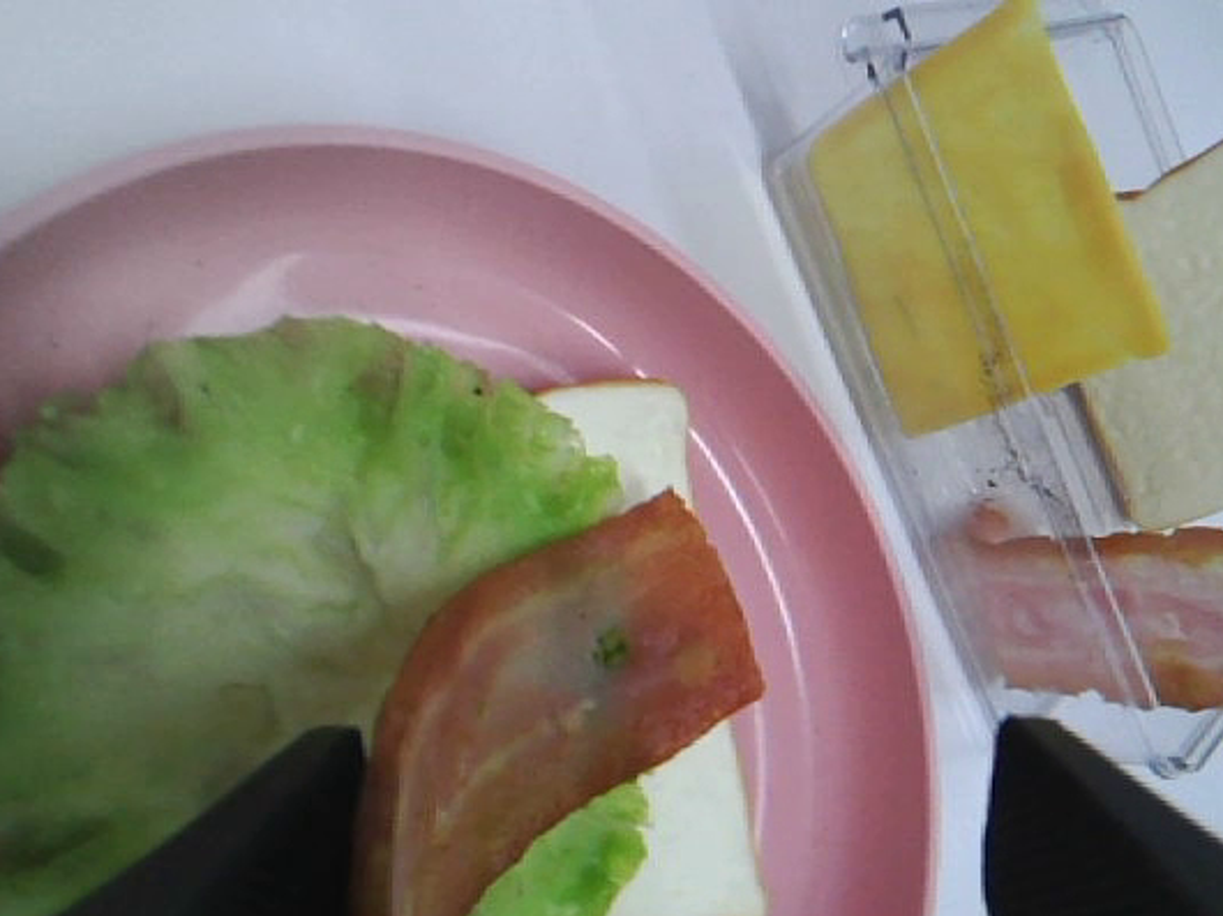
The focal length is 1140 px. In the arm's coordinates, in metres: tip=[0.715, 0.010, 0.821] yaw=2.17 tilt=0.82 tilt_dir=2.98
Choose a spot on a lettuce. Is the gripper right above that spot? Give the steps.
Lettuce: at (211, 552)
Spot straight below the gripper: (392, 779)
Error right in the picture ≈ -0.030 m
Error up in the picture ≈ 0.033 m
Picture right, in the arm's axes = (cos(yaw), sin(yaw)) = (cos(2.17), sin(2.17)) = (-0.564, 0.826)
Picture up, in the arm's axes = (-sin(yaw), cos(yaw)) = (-0.826, -0.564)
Move = error right · picture right + error up · picture up = -0.030 · (-0.564, 0.826) + 0.033 · (-0.826, -0.564) = (-0.010, -0.043) m
New position = tip + move = (0.715, 0.010) + (-0.010, -0.043) = (0.705, -0.033) m
Distance to move = √((-0.010)² + (-0.043)²) = 0.044 m
Lined up (within 0.02 m)? 0.044 ≥ 0.02, so no
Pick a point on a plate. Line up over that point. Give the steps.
Plate: at (446, 243)
Spot straight below the gripper: (392, 779)
Error right in the picture ≈ 0.009 m
Error up in the picture ≈ 0.095 m
Picture right, in the arm's axes = (cos(yaw), sin(yaw)) = (cos(2.17), sin(2.17)) = (-0.564, 0.826)
Picture up, in the arm's axes = (-sin(yaw), cos(yaw)) = (-0.826, -0.564)
Move = error right · picture right + error up · picture up = 0.009 · (-0.564, 0.826) + 0.095 · (-0.826, -0.564) = (-0.084, -0.046) m
New position = tip + move = (0.715, 0.010) + (-0.084, -0.046) = (0.631, -0.036) m
Distance to move = √((-0.084)² + (-0.046)²) = 0.096 m
Lined up before moving (within 0.02 m)? 0.096 ≥ 0.02, so no
